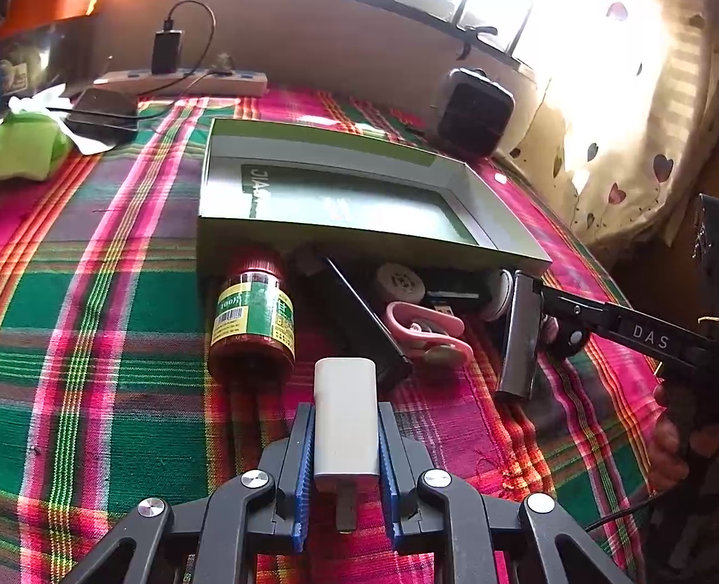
Input: Estimate the camera's range to the pink clip at x=425, y=331. Answer in centimeters. Digits only.
Output: 16.2
Input: Estimate the camera's range to the phone at x=104, y=115. Answer in centimeters. Digits only.
Output: 21.3
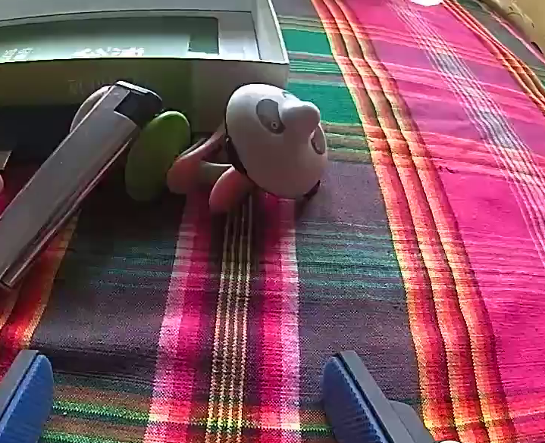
Input: Estimate the camera's range to the plaid cloth at x=490, y=187. Answer in centimeters. Digits only.
Output: 19.8
Input: Estimate the camera's range to point x=36, y=277. Answer in centimeters. Digits only.
Output: 13.3
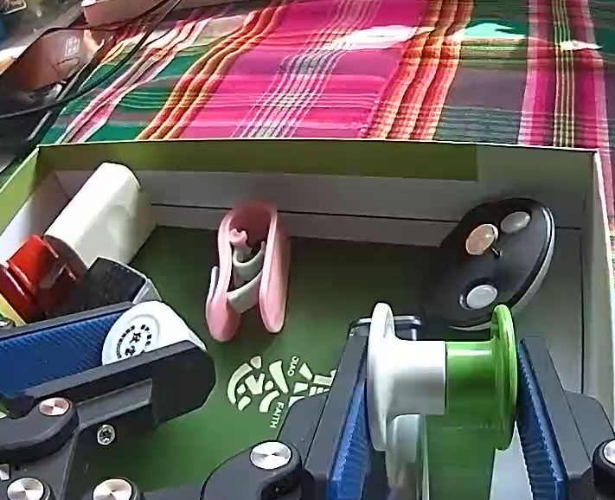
Input: Estimate the camera's range to the small white-capped bottle at x=134, y=332. Answer in centimeters. Digits only.
Output: 14.6
Input: Estimate the camera's range to point x=610, y=55. Answer in centimeters. Digits only.
Output: 23.3
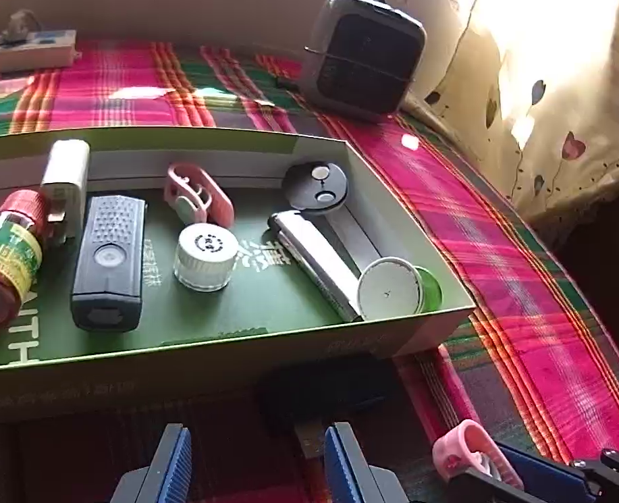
Input: Estimate the camera's range to the white jar at x=206, y=257. Answer in centimeters. Digits only.
Output: 17.4
Input: Estimate the camera's range to point x=179, y=11. Answer in centimeters. Digits only.
Output: 47.9
